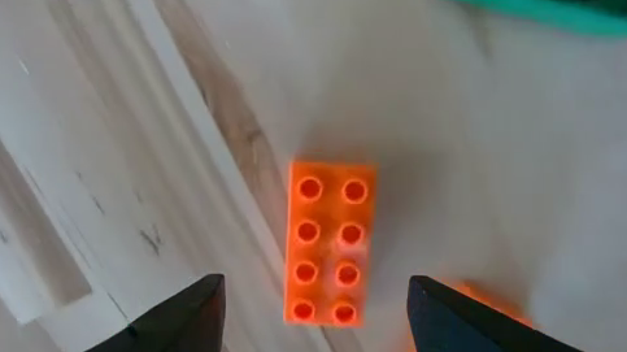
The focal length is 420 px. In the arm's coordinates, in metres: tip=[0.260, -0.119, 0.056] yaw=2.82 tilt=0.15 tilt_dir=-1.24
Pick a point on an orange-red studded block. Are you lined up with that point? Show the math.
Orange-red studded block: pixel (330, 187)
Where the gripper would land: (325, 243)
Error right in the picture ~ 0.001 m
Error up in the picture ~ 0.022 m
Picture right, in the arm's axes = (cos(yaw), sin(yaw)) = (cos(2.82), sin(2.82)) = (-0.949, 0.316)
Picture up, in the arm's axes = (-sin(yaw), cos(yaw)) = (-0.316, -0.949)
Move = error right * picture right + error up * picture up = 0.001 * (-0.949, 0.316) + 0.022 * (-0.316, -0.949) = (-0.008, -0.021) m
Goal = tip + move = (0.260, -0.119) + (-0.008, -0.021) = (0.252, -0.140) m
Length of the move = sqrt((-0.008)**2 + (-0.021)**2) = 0.022 m
Lined up (within 0.02 m)? 0.022 >= 0.02, so no
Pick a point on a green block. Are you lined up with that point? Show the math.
Green block: pixel (590, 9)
Where the gripper would land: (325, 243)
Error right in the picture ~ 0.085 m
Error up in the picture ~ 0.080 m
Picture right, in the arm's axes = (cos(yaw), sin(yaw)) = (cos(2.82), sin(2.82)) = (-0.949, 0.316)
Picture up, in the arm's axes = (-sin(yaw), cos(yaw)) = (-0.316, -0.949)
Move = error right * picture right + error up * picture up = 0.085 * (-0.949, 0.316) + 0.080 * (-0.316, -0.949) = (-0.106, -0.049) m
Goal = tip + move = (0.260, -0.119) + (-0.106, -0.049) = (0.154, -0.168) m
Length of the move = sqrt((-0.106)**2 + (-0.049)**2) = 0.117 m
Lined up (within 0.02 m)? 0.117 >= 0.02, so no
